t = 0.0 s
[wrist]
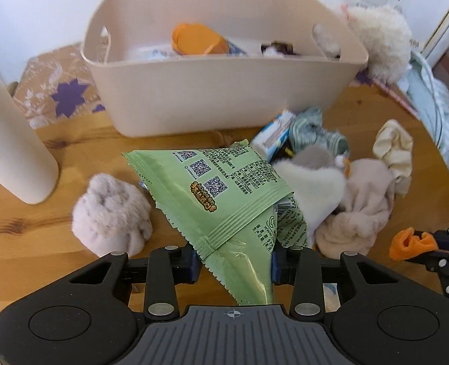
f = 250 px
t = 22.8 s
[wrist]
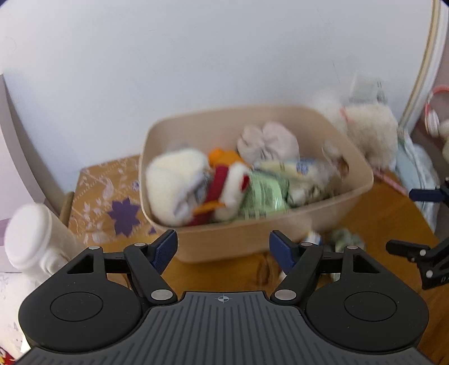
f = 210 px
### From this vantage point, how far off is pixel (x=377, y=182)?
Roughly 35.8 cm from the viewpoint.

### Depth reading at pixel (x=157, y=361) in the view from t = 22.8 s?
Looks like 3.5 cm.

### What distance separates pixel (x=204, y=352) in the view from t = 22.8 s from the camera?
Looks like 3.9 cm.

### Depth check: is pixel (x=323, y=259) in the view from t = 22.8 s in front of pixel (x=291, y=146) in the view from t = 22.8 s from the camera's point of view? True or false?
True

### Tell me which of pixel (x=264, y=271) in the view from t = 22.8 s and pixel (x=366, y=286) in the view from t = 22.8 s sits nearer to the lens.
Pixel (x=366, y=286) in the view from t = 22.8 s, I think.

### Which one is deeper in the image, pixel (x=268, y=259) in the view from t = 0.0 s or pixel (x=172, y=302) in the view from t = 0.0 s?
The more distant is pixel (x=268, y=259) in the view from t = 0.0 s.

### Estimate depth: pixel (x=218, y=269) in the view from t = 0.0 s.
I'd estimate 11.2 cm.

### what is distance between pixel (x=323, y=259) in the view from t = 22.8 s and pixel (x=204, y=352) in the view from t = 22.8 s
Around 7.2 cm.

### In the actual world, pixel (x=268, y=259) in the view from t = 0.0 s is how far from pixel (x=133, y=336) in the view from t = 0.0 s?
7.9 cm

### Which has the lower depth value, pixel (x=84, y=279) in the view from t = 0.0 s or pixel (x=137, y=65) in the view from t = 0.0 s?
Going with pixel (x=84, y=279) in the view from t = 0.0 s.

